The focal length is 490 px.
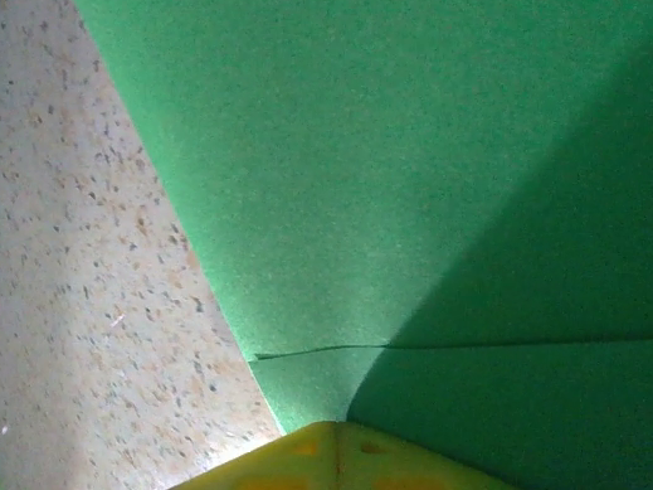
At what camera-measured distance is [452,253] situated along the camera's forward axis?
0.066m

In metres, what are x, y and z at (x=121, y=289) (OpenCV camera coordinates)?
(-0.057, 0.012, 0.136)

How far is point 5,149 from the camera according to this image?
0.164 m

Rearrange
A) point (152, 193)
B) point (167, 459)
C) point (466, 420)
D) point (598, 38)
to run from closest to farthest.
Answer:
1. point (598, 38)
2. point (466, 420)
3. point (152, 193)
4. point (167, 459)

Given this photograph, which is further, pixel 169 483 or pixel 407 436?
pixel 169 483

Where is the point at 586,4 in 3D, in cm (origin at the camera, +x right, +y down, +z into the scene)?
(2.6, -2.4, 5.0)

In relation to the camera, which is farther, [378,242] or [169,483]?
[169,483]

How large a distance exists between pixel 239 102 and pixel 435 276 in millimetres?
43

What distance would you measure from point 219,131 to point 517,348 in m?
0.060

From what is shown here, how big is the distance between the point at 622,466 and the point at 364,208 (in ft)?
0.156

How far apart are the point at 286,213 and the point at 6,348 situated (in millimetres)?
207

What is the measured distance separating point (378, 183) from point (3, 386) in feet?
0.857

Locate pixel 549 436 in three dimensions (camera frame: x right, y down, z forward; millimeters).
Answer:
(30, 26, 64)

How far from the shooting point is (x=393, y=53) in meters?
0.064

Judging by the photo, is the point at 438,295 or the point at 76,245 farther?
the point at 76,245

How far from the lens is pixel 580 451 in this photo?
2.44 inches

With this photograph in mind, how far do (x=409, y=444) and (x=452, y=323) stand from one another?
0.024 metres

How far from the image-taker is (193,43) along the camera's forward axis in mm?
85

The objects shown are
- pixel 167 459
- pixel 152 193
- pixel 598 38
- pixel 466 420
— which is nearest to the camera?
pixel 598 38

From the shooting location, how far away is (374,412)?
0.273 feet

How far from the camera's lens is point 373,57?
6.6cm

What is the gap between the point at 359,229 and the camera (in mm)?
75

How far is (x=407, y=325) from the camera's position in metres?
0.074
